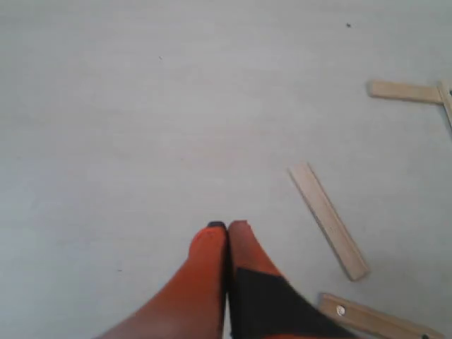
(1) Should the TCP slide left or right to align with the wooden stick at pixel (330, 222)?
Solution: right
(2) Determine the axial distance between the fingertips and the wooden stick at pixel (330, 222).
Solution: ~17.1 cm
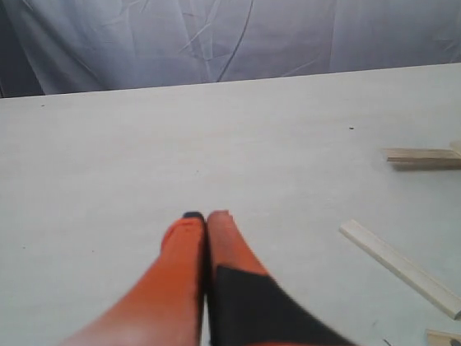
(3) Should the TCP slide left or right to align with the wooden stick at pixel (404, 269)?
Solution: right
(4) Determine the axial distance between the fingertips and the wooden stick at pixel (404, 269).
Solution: ~17.8 cm
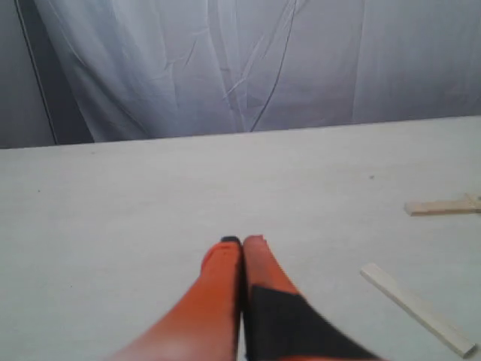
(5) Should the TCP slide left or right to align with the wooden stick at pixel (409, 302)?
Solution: right
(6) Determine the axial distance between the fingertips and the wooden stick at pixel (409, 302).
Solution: ~18.0 cm
